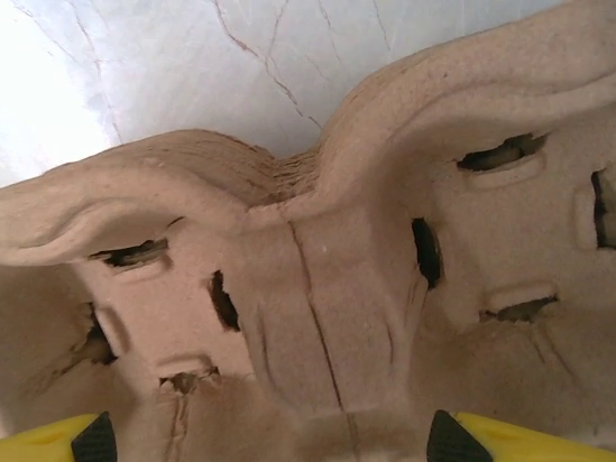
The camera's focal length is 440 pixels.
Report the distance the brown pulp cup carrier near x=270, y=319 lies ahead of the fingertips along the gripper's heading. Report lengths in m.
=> 0.013 metres.
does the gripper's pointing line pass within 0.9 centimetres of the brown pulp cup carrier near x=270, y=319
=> No.
